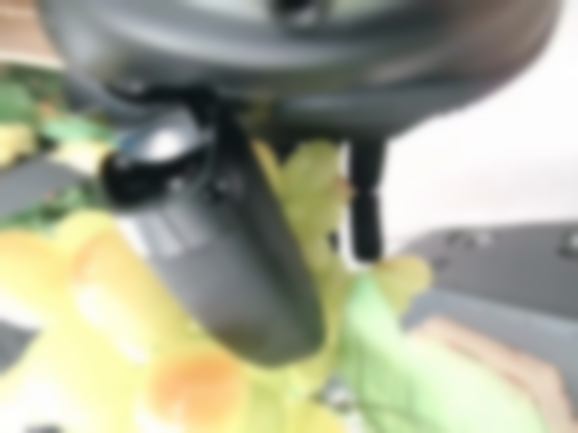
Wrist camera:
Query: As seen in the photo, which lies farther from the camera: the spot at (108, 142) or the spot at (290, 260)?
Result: The spot at (108, 142).
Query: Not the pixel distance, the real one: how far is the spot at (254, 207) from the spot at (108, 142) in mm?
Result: 196 mm.
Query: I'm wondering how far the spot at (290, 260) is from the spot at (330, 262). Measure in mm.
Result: 54 mm.
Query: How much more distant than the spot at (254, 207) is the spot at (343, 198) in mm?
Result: 68 mm.
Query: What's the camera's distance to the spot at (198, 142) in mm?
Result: 54 mm.
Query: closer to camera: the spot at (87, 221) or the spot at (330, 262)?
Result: The spot at (87, 221).
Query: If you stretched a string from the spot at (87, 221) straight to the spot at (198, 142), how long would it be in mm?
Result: 59 mm.
